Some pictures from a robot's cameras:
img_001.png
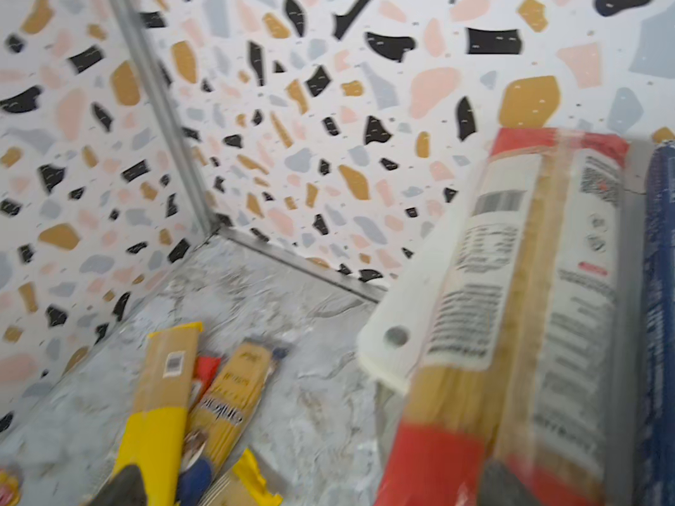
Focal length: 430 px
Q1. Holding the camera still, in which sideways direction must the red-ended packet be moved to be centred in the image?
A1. left

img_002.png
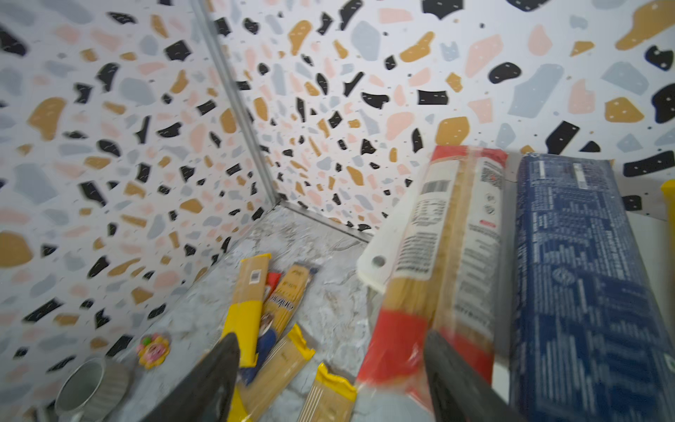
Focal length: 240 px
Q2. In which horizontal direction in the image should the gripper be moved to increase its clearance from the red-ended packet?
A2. left

